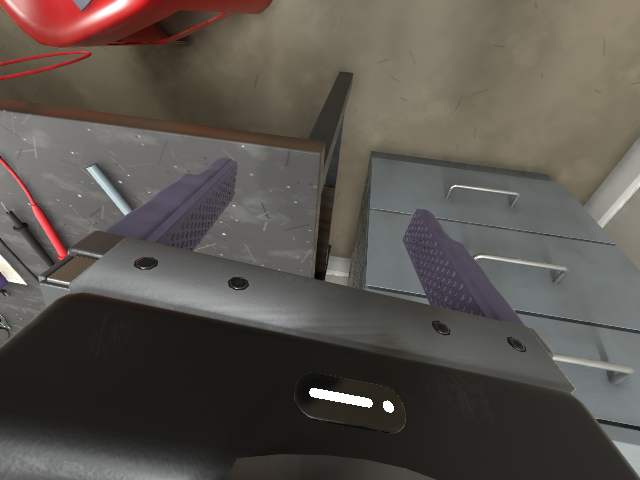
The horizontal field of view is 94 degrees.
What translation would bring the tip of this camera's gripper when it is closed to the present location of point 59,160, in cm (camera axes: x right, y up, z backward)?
(-27.9, 6.1, -13.0)

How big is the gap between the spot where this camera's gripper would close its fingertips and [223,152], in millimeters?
144

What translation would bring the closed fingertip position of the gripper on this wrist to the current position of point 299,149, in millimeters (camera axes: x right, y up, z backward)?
(-21, 58, -81)

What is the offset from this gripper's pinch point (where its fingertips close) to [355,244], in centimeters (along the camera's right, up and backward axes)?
(12.1, -3.9, -85.5)

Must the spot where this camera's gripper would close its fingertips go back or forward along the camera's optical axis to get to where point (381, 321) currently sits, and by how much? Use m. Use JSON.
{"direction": "back", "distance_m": 0.114}

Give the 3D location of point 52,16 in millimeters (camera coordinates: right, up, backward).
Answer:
(-419, 350, -465)

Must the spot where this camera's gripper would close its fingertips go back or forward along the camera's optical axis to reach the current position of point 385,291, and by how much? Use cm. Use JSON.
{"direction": "forward", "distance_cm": 33.3}

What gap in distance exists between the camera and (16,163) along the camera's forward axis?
1.070 feet

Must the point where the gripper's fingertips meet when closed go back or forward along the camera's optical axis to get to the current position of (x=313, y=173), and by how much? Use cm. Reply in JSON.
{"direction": "forward", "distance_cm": 9.3}

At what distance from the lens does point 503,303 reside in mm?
112

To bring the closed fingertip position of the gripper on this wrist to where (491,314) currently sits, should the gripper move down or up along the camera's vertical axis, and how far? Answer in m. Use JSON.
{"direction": "down", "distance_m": 0.049}

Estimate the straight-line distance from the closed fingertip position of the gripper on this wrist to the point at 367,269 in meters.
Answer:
0.386

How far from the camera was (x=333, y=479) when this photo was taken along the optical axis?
36 mm

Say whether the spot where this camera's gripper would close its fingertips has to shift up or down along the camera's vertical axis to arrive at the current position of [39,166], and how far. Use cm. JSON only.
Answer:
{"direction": "up", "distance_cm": 5.7}

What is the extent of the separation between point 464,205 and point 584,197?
55.4cm

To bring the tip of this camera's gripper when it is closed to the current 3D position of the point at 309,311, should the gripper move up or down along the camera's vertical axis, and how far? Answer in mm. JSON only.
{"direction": "down", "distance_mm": 39}

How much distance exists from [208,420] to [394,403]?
0.030 metres

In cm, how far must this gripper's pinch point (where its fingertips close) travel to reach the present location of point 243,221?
17.0

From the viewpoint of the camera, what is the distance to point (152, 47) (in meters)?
0.877

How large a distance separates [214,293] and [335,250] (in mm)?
1234
